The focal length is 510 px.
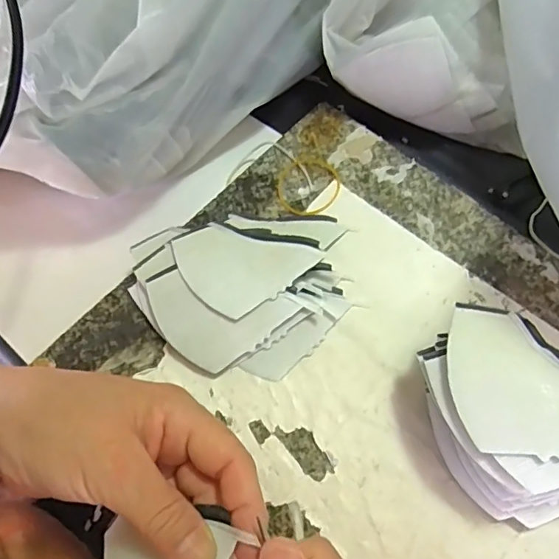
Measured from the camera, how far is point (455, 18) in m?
0.327

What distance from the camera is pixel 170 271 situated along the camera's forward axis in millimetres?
323

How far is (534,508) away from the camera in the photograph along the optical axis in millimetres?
261

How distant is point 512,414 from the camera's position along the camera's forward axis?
0.234 meters

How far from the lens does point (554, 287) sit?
32.2cm

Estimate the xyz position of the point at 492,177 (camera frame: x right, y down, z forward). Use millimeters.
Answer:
(162, -78, 384)

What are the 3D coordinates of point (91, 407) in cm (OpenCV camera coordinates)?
(-8.2, 5.6, 22.0)

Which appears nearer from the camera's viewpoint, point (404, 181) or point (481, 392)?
point (481, 392)

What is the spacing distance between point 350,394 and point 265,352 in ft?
0.189

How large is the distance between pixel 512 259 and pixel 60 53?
303mm

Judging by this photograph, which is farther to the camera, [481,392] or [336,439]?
[336,439]

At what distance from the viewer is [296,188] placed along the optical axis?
36.2cm

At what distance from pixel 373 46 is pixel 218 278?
0.181 metres

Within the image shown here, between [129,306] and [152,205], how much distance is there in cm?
9.6

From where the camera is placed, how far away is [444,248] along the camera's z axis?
13.27 inches

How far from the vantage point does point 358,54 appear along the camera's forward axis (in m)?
0.335

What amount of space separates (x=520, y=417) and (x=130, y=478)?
176mm

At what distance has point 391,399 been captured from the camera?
0.301 m

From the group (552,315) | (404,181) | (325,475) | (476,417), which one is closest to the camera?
(476,417)

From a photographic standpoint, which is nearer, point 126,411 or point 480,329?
point 126,411

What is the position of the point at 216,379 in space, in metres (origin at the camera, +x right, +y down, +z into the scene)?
(-0.039, 0.062, 0.312)

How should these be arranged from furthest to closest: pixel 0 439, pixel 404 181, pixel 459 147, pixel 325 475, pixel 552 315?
pixel 459 147 → pixel 404 181 → pixel 552 315 → pixel 325 475 → pixel 0 439

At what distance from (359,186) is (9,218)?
27.5 centimetres
